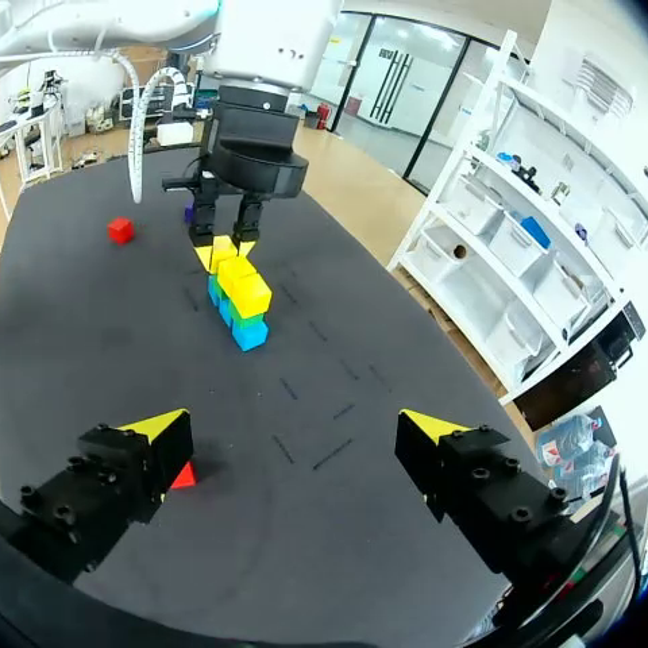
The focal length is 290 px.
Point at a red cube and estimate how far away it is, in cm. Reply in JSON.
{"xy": [120, 228], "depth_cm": 36.5}
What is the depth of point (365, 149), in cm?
348.5
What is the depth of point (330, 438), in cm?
29.6
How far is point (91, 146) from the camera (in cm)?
205.8
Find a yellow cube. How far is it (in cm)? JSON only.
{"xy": [251, 296], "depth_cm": 27.6}
